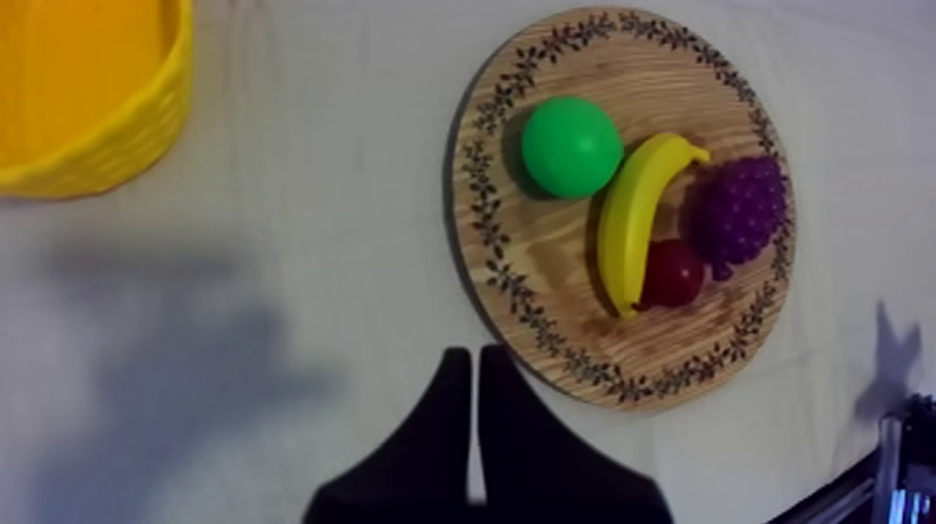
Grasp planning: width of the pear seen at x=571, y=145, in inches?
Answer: 2.7 in.
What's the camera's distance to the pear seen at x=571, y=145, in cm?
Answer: 33.8 cm.
